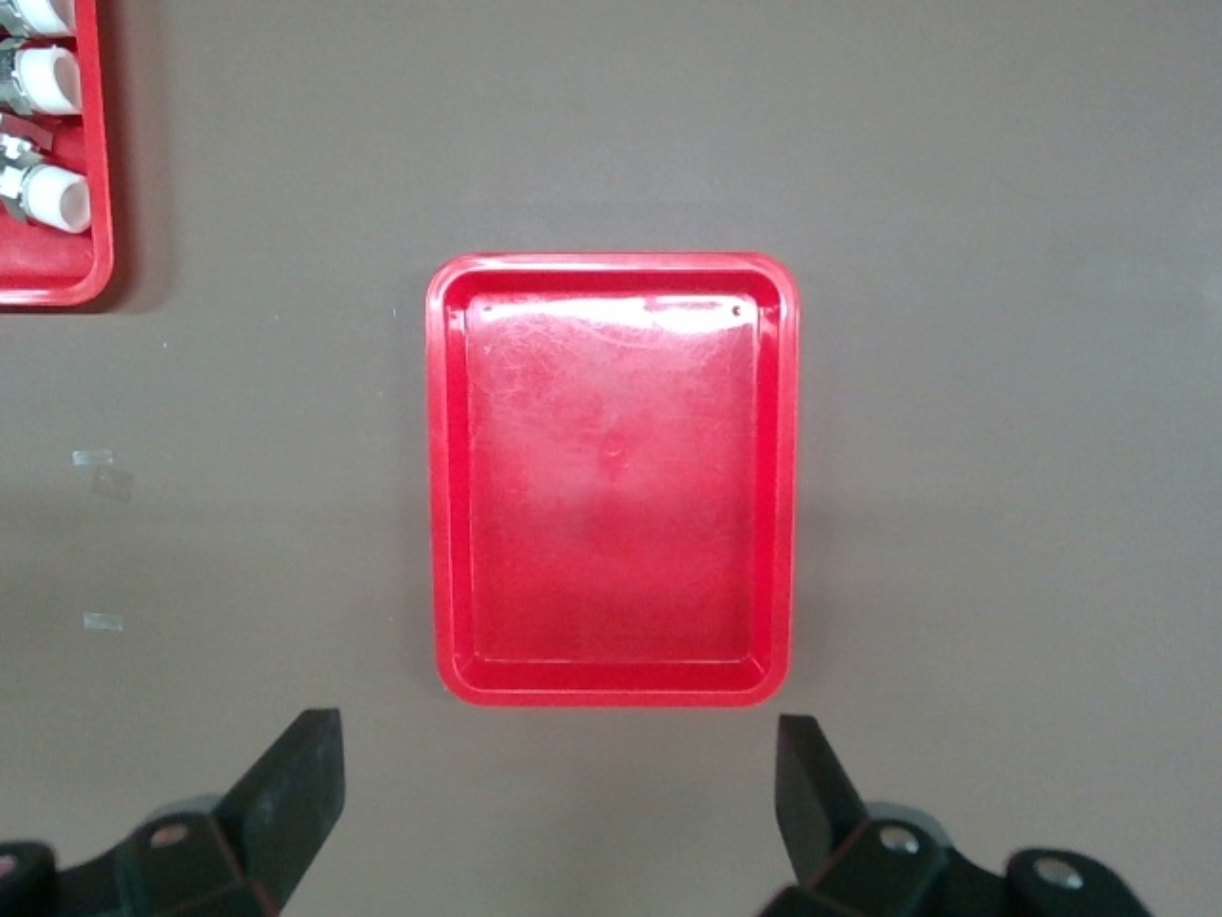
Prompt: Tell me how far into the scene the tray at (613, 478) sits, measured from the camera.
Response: 56.4 centimeters or so.

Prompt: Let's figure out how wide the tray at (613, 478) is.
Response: It's about 26.5 centimeters across.

